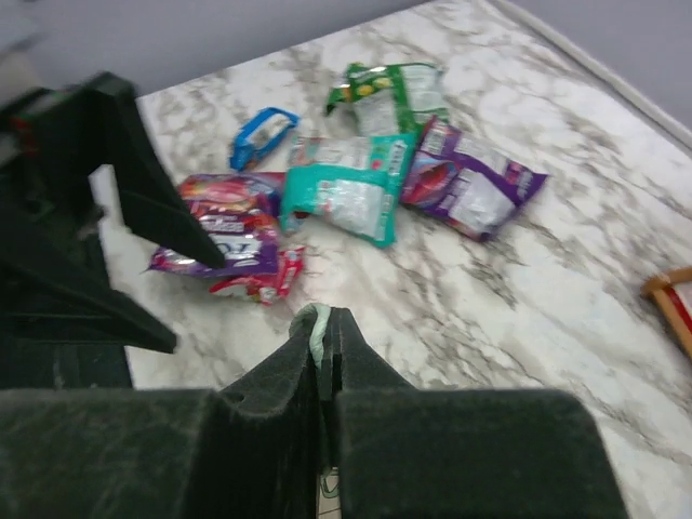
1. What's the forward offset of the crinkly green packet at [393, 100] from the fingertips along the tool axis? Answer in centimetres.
39.1 cm
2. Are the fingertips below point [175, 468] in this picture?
no
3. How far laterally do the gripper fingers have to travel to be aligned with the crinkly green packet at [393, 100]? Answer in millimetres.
right: 67 mm
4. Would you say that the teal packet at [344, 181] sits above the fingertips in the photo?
yes
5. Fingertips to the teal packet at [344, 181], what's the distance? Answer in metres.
0.340 m
